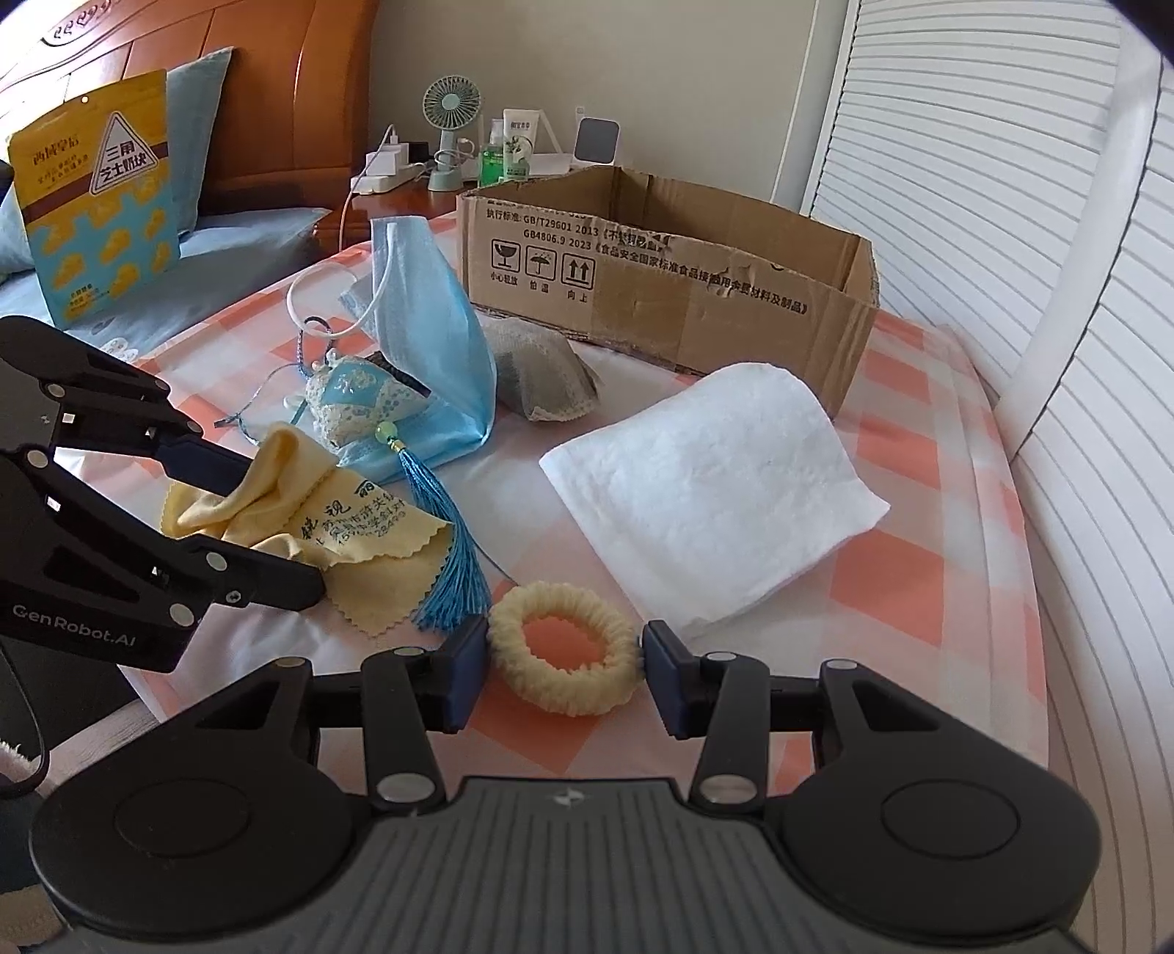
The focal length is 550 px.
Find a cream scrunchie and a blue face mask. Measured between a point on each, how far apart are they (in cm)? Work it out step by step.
Cream scrunchie: at (588, 690), depth: about 13.3 cm
Blue face mask: at (425, 323), depth: about 20.1 cm
Offset across the image: about 13.3 cm
Depth offset = 20.1 - 13.3 = 6.8 cm
Total distance = sqrt(offset across the image^2 + depth offset^2) = sqrt(13.3^2 + 6.8^2) = 14.9 cm
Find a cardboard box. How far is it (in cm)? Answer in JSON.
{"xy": [670, 273], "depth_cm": 27.1}
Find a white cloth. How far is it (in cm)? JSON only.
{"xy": [727, 488], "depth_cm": 20.1}
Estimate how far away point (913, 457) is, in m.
0.273
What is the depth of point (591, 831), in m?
0.050
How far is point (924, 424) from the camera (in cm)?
30.2
